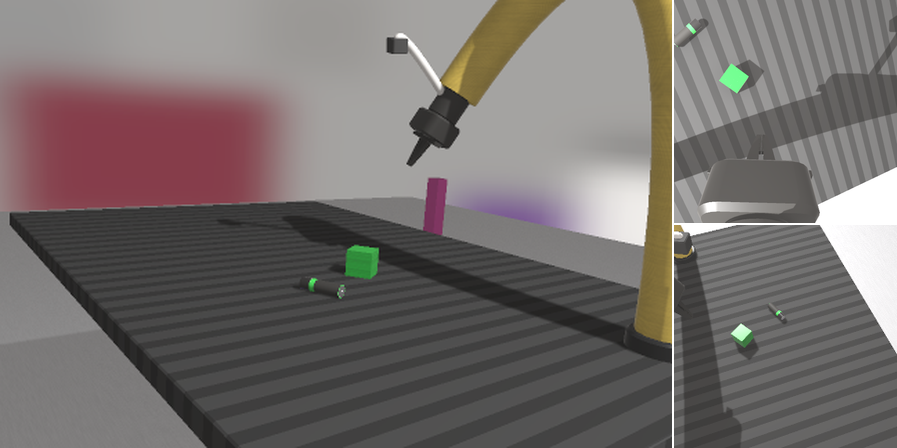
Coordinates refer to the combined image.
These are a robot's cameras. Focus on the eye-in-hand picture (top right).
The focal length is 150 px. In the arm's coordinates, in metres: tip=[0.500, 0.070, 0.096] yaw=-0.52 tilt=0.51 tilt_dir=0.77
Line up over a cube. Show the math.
Cube: at (734, 78)
Where the gripper would land: (751, 116)
Gap right in the picture ≈ -0.040 m
Gap up in the picture ≈ 0.081 m
Picture right, in the arm's axes = (cos(yaw), sin(yaw)) = (cos(-0.52), sin(-0.52)) = (0.868, -0.497)
Picture up, in the arm's axes = (-sin(yaw), cos(yaw)) = (0.497, 0.868)
Move = gap right × picture right + gap up × picture up = -0.040 × (0.868, -0.497) + 0.081 × (0.497, 0.868) = (0.006, 0.090) m
Target = tip + move = (0.500, 0.070) + (0.006, 0.090) = (0.506, 0.160) m
Distance to move = √(0.006² + 0.090²) = 0.090 m
Already lined up (within 0.02 m)? 0.090 ≥ 0.02, so no
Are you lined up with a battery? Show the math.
Battery: at (686, 32)
Where the gripper would land: (751, 116)
Gap right in the picture ≈ -0.135 m
Gap up in the picture ≈ 0.168 m
Picture right, in the arm's axes = (cos(yaw), sin(yaw)) = (cos(-0.52), sin(-0.52)) = (0.868, -0.497)
Picture up, in the arm's axes = (-sin(yaw), cos(yaw)) = (0.497, 0.868)
Move = gap right × picture right + gap up × picture up = -0.135 × (0.868, -0.497) + 0.168 × (0.497, 0.868) = (-0.034, 0.213) m
Target = tip + move = (0.500, 0.070) + (-0.034, 0.213) = (0.466, 0.283) m
Distance to move = √((-0.034)² + 0.213²) = 0.216 m
Lined up (within 0.02 m)? 0.216 ≥ 0.02, so no
